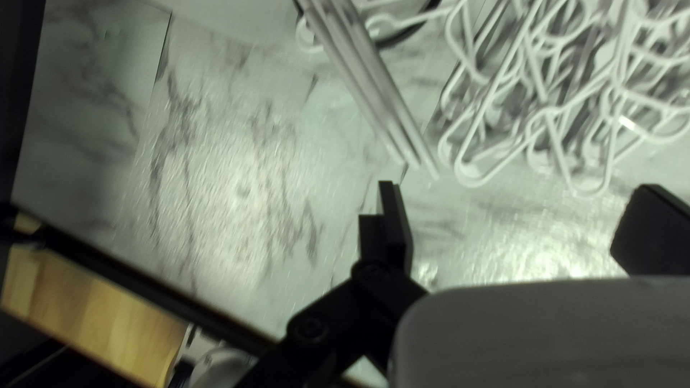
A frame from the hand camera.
what depth is pixel [178, 160] at
(Unit: centimeters) Digits only. Answer: 47.3
what depth is pixel [348, 143] at
(Unit: centimeters) Digits only. Answer: 43.0
what depth is pixel [293, 118] at
(Unit: centimeters) Digits only. Answer: 43.5
what depth is pixel [226, 138] at
(Unit: centimeters) Digits only. Answer: 45.5
